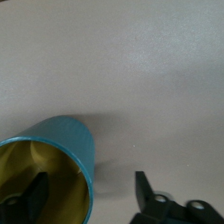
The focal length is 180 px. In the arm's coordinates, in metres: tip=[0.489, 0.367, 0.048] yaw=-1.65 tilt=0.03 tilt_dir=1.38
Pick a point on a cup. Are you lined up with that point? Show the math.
Cup: at (71, 136)
Spot straight below the gripper: (91, 177)
Error right in the picture ≈ -0.013 m
Error up in the picture ≈ 0.043 m
Picture right, in the arm's axes = (cos(yaw), sin(yaw)) = (cos(-1.65), sin(-1.65)) = (-0.079, -0.997)
Picture up, in the arm's axes = (-sin(yaw), cos(yaw)) = (0.997, -0.079)
Move = error right × picture right + error up × picture up = -0.013 × (-0.079, -0.997) + 0.043 × (0.997, -0.079) = (0.044, 0.010) m
Goal = tip + move = (0.489, 0.367) + (0.044, 0.010) = (0.533, 0.377) m
Length of the move = √(0.044² + 0.010²) = 0.045 m
Lined up (within 0.02 m)? 0.045 ≥ 0.02, so no
